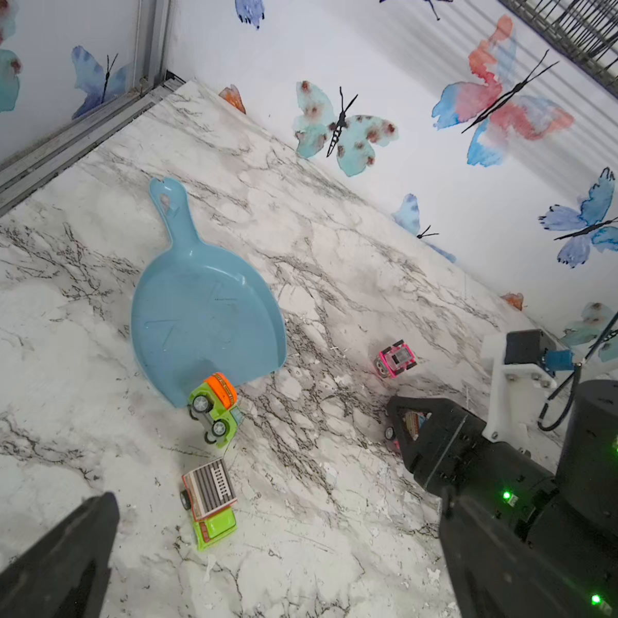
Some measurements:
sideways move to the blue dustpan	3 inches to the left
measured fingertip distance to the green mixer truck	7 inches
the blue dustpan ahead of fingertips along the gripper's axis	9 inches
